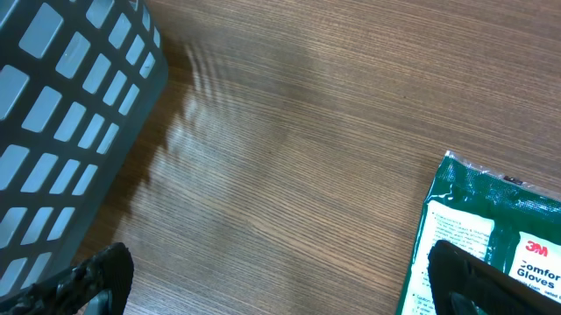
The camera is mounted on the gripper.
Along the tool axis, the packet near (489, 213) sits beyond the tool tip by 12cm.
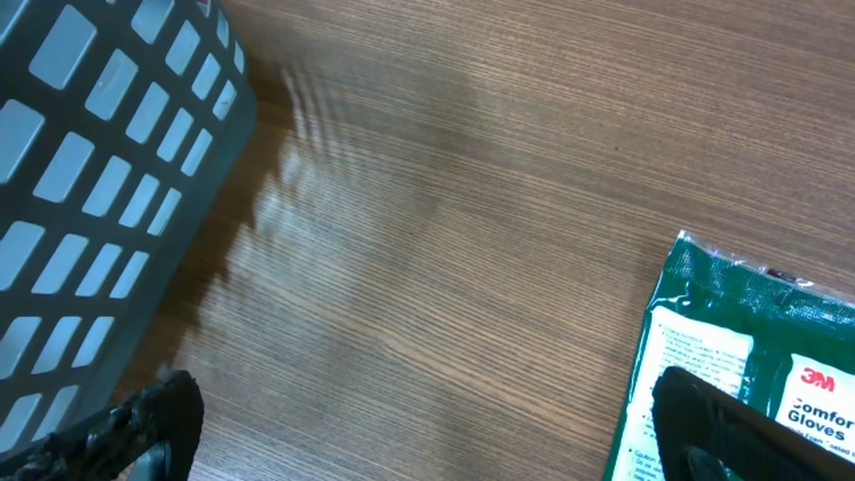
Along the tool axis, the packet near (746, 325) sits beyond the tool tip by 12cm.
